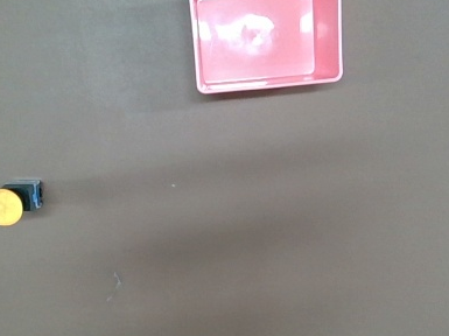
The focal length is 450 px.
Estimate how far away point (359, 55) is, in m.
0.507
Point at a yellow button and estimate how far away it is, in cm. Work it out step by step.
Position in the image: (4, 204)
Edge pixels: (3, 189), (3, 225)
Size in the image = 225 - 189 = 36 px
True size: about 3.7 cm
Distance = focal length * true size / size in the image = 450 * 3.7 / 36 = 46.2 cm
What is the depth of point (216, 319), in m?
0.589
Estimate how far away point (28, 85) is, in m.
0.503
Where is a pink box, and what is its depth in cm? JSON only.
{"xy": [265, 22], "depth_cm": 49.2}
